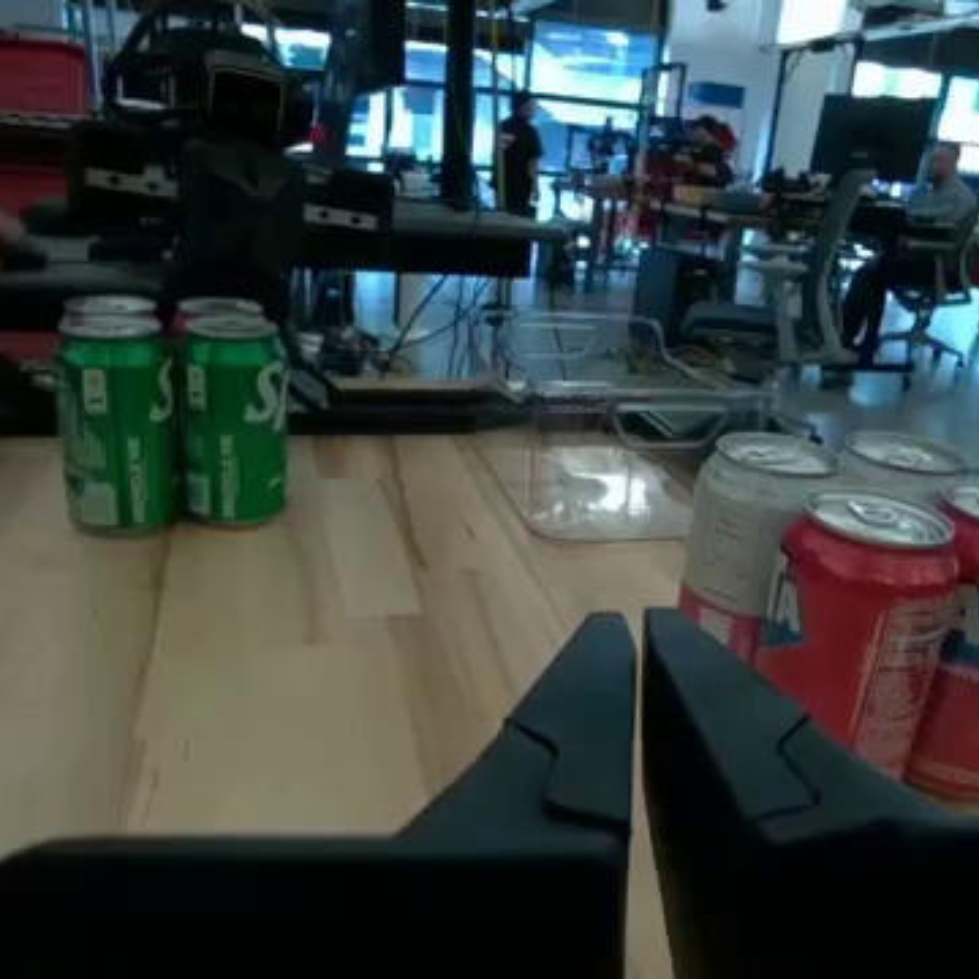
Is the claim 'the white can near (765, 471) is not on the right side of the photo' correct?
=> no
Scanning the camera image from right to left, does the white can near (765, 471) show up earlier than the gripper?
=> yes
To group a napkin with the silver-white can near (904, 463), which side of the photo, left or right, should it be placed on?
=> right
